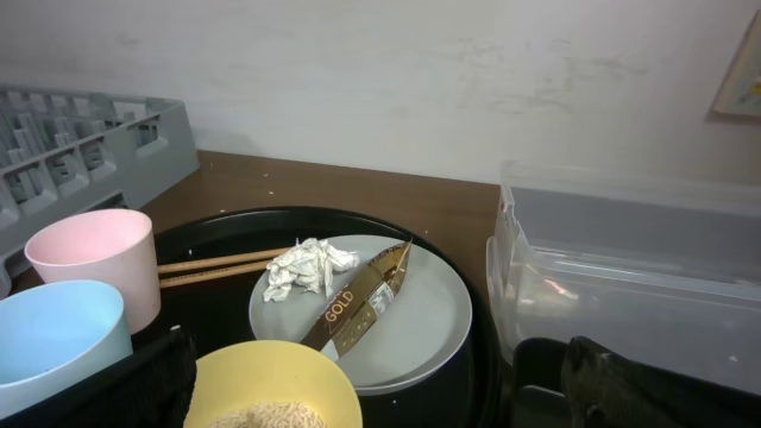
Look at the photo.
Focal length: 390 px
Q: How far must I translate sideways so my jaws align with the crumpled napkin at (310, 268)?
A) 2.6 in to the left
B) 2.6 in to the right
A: A) 2.6 in to the left
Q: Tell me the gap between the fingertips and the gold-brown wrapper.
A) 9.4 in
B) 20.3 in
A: A) 9.4 in
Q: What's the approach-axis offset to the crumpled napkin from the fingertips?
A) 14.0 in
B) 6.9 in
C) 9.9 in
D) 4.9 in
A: C) 9.9 in
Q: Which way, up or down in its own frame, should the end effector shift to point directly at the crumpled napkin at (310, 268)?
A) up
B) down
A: B) down
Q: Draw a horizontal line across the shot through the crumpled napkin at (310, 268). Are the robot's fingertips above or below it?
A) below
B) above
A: A) below
